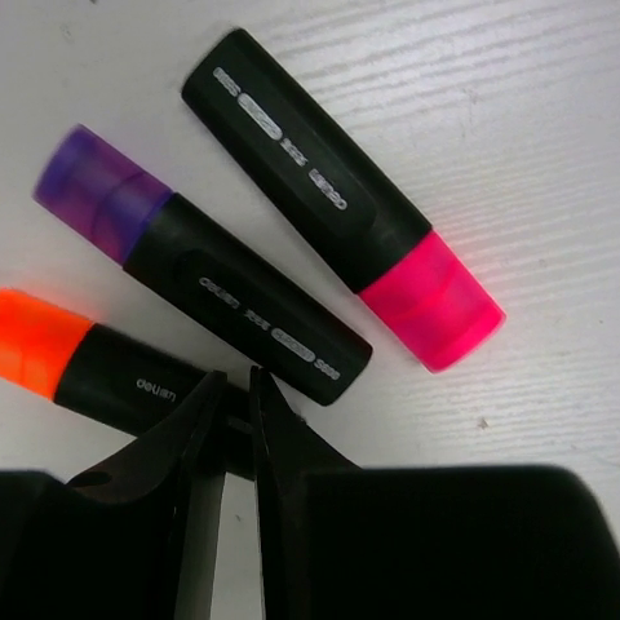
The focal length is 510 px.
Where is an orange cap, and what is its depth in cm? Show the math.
Position in the image: (23, 339)
Edges: (6, 378), (40, 301)
Apparent size = √((40 − 6)² + (378 − 301)²) = 84 px
True size ≈ 2.5 cm
Distance from the camera = focal length × true size ÷ apparent size = 510 × 2.5 ÷ 84 = 15.2 cm
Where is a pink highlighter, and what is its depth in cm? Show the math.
Position in the image: (341, 203)
Edges: (206, 57), (475, 347)
Apparent size = √((475 − 206)² + (347 − 57)²) = 396 px
True size ≈ 10.3 cm
Distance from the camera = focal length × true size ÷ apparent size = 510 × 10.3 ÷ 396 = 13.3 cm
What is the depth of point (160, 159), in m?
0.15
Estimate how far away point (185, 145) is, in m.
0.15
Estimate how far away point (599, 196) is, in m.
0.14
